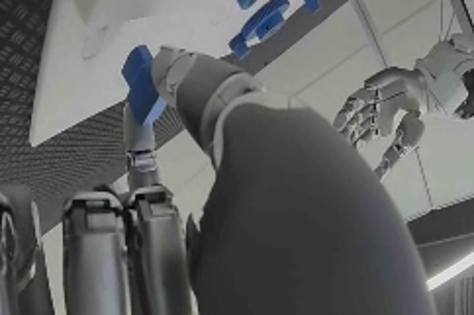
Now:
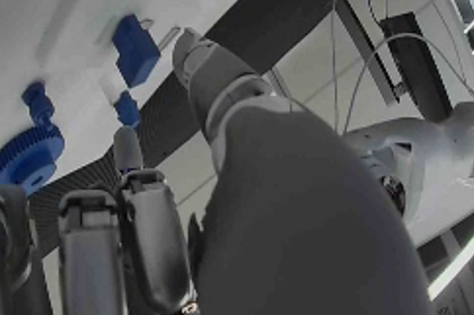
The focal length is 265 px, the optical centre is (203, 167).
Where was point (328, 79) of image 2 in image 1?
[410, 11]
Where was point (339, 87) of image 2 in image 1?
[421, 20]
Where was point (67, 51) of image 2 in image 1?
out of view
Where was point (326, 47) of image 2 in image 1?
out of view
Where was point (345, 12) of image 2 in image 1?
out of view
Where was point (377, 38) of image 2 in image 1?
out of view
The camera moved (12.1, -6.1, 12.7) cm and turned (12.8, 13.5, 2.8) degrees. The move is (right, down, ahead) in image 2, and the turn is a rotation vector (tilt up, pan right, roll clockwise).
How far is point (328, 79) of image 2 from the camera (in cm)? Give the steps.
Match in image 1: (410, 11)
Lens distortion: too large to triangulate
Depth ≈ 128.8 cm
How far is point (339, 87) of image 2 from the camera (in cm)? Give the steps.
Match in image 1: (421, 20)
Lens distortion: too large to triangulate
Depth ≈ 125.5 cm
